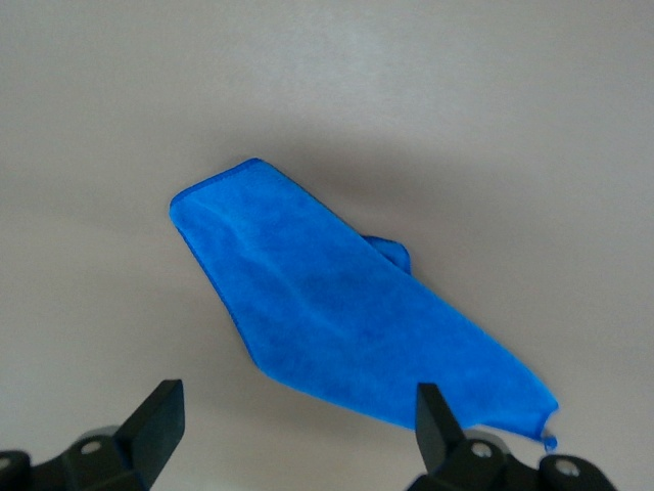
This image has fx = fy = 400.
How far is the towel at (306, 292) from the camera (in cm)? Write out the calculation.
Physical size ≈ 40.6 cm
Edge pixels: (169, 210), (556, 444)
Apparent size = √((556 - 169)² + (444 - 210)²) = 452 px
Depth = focal length × physical size / apparent size = 400 × 40.6 / 452 = 35.9 cm
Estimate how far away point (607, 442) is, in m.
0.37
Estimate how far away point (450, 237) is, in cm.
31.2
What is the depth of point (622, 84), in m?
0.27
